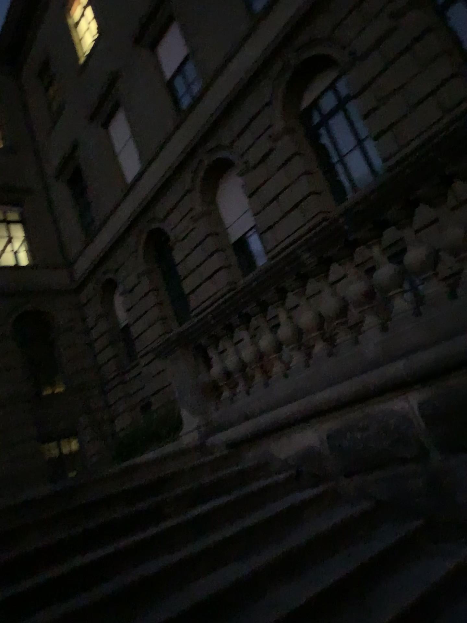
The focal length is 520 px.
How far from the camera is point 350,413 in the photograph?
11.8ft

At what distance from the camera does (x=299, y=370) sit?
416 centimetres

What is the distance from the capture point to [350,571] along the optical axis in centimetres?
272

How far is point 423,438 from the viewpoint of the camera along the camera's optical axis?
313cm

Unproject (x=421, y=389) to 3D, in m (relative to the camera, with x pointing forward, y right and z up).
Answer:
(3.14, 1.15, -0.51)

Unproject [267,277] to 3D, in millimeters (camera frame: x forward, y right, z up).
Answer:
(4250, 291, 226)

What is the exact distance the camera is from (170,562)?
112 inches

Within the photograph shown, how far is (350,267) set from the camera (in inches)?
146

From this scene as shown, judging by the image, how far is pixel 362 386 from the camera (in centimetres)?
339

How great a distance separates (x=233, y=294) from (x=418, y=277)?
5.76 feet

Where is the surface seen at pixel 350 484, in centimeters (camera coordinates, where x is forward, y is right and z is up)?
(351, 80, -122)

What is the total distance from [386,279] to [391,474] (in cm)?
127

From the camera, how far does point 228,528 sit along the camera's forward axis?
124 inches

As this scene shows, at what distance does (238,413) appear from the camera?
4656 mm
